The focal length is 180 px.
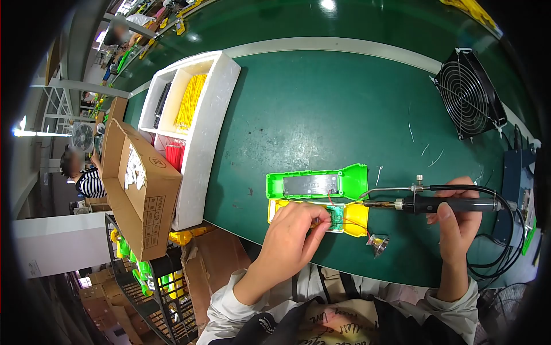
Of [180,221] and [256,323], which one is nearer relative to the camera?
[256,323]

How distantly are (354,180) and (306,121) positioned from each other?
0.414ft

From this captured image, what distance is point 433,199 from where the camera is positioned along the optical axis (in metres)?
0.125

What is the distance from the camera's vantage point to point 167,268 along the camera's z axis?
350 millimetres

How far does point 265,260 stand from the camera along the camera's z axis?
222 mm

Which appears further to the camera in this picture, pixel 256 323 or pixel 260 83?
pixel 260 83

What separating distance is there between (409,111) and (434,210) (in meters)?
0.183

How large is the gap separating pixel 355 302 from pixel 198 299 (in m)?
0.400

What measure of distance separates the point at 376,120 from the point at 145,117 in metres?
0.590

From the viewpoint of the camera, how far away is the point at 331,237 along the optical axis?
27.6 cm

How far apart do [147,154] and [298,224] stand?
0.305 metres

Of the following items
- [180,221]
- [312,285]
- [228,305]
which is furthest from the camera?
[312,285]

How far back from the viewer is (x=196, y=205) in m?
0.350

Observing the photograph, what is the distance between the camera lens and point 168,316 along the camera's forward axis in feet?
1.008

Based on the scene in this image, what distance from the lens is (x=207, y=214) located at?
37.7 centimetres

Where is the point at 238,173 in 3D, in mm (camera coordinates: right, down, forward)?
(-79, -24, 340)

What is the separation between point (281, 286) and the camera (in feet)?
1.366

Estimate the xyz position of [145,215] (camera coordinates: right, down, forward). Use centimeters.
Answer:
(-23.2, 5.1, 23.8)

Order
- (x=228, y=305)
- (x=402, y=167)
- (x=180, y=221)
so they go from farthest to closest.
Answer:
(x=180, y=221), (x=228, y=305), (x=402, y=167)

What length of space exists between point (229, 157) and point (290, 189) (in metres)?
0.147

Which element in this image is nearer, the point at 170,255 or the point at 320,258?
the point at 320,258

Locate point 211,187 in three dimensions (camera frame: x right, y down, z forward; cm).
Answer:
(-14.9, 0.3, 36.8)

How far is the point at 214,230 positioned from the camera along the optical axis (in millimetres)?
516
